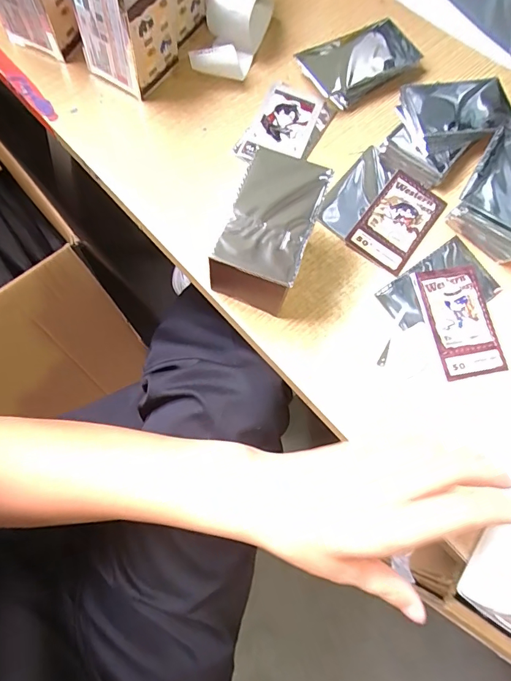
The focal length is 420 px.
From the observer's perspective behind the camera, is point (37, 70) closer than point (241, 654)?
Yes

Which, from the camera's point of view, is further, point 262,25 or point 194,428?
point 262,25

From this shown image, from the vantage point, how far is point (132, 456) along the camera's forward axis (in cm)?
32.7

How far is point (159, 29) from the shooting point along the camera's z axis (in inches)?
17.22

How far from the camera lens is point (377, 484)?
29.0cm

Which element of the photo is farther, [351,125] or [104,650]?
[351,125]

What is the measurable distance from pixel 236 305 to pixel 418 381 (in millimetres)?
187

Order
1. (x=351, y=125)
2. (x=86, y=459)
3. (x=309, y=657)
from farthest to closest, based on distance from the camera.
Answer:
(x=309, y=657) > (x=351, y=125) > (x=86, y=459)

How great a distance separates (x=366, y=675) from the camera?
95.1 cm

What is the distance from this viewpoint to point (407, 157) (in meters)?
0.471

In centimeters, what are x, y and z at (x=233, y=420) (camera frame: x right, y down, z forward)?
(-2.0, 7.1, 37.4)

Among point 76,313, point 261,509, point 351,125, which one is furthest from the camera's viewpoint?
point 76,313

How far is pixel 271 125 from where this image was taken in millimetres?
472

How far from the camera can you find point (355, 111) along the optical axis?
1.623 feet

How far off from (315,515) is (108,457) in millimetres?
163

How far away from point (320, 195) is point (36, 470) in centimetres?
31.9

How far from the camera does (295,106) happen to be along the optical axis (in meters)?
0.484

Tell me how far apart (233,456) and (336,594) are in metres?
0.901

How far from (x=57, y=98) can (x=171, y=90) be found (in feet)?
0.426

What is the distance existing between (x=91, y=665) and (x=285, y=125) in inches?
22.83

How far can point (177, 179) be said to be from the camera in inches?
22.99

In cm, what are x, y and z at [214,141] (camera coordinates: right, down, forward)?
(-4.8, -23.1, 49.0)

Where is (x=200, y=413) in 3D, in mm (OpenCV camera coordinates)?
(-49, 66, 378)
